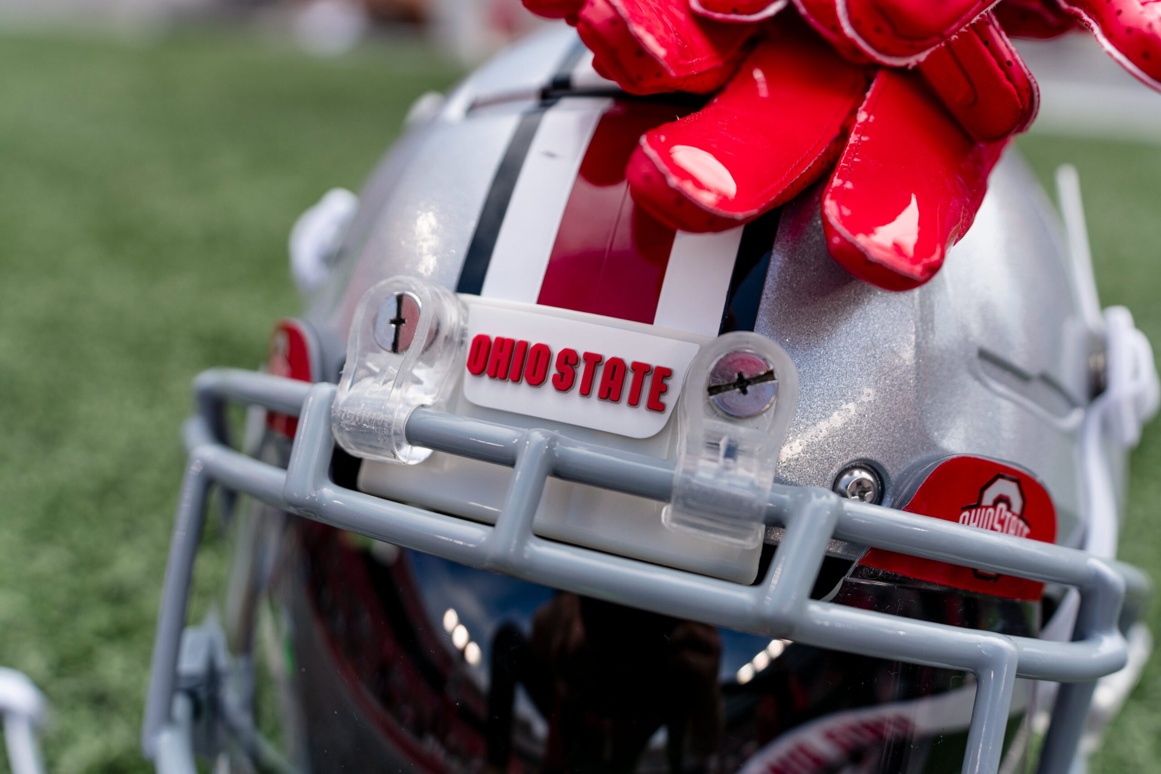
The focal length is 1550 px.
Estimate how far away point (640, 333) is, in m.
0.401
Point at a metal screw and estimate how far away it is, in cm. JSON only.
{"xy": [742, 384], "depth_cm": 38.3}
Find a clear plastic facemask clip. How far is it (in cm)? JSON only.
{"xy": [732, 436], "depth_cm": 37.9}
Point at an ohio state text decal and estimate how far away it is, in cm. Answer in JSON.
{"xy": [573, 369], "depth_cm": 40.1}
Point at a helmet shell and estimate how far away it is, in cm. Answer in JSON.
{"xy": [821, 313], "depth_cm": 40.6}
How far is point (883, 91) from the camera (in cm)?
40.1
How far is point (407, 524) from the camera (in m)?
0.384
